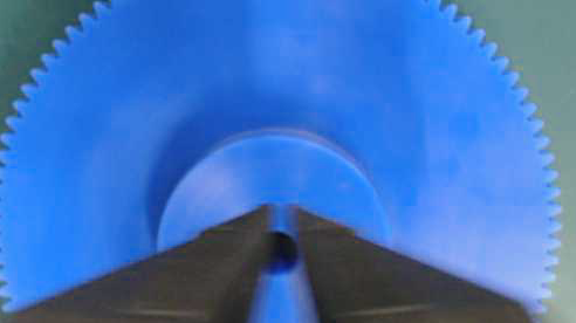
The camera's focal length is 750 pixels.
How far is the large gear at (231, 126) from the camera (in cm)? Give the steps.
Actual size ≈ 13.8 cm
Edge pixels: (9, 126), (540, 128)
Apparent size = √((540 − 9)² + (128 − 126)²) = 531 px
Distance = focal length × actual size ÷ apparent size = 750 × 13.8 ÷ 531 = 19.5 cm
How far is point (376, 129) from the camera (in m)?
0.19
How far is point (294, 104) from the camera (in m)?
0.19
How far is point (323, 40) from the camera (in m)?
0.19
